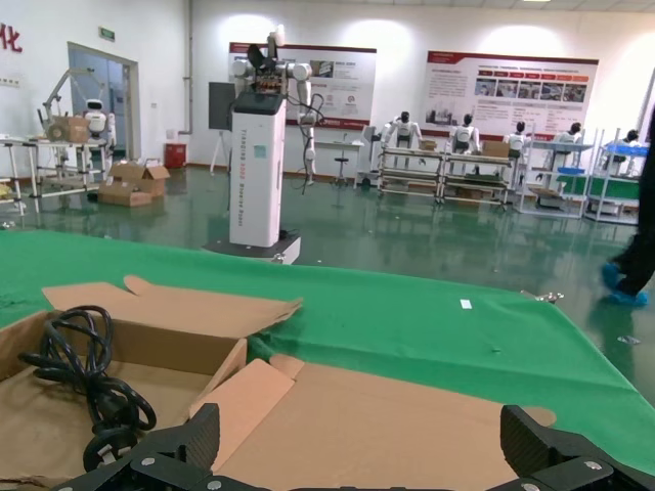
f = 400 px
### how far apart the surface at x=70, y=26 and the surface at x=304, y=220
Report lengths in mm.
3910

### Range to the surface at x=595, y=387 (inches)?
18.6

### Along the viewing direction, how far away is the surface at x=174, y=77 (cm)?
668.6

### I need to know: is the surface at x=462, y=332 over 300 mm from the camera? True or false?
true

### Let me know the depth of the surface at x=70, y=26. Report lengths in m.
4.986

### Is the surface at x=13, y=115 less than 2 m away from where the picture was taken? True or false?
false

